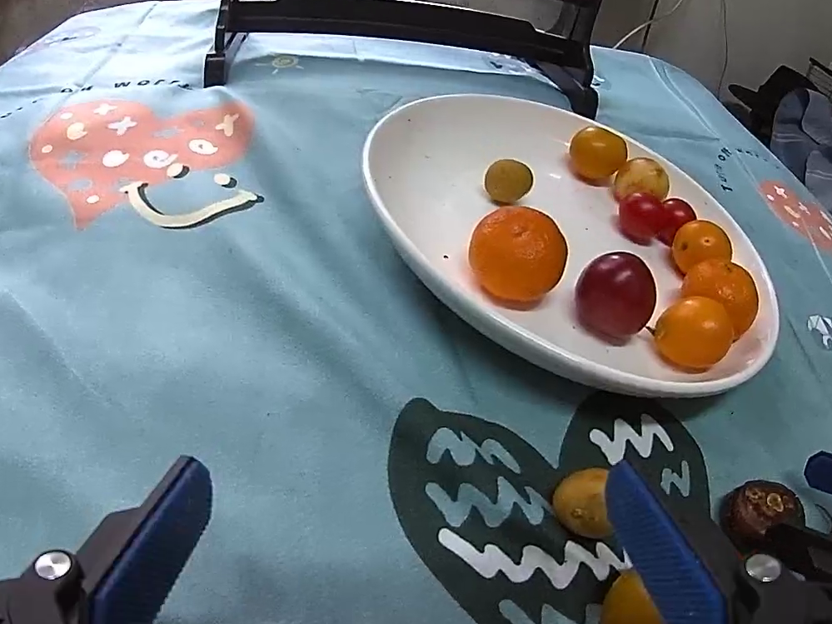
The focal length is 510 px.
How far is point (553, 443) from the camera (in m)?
0.197
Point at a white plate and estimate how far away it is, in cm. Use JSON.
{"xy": [427, 157], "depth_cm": 30.7}
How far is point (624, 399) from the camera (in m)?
0.217
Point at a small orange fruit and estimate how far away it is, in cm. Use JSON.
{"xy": [520, 247], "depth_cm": 21.8}
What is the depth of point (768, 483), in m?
0.178
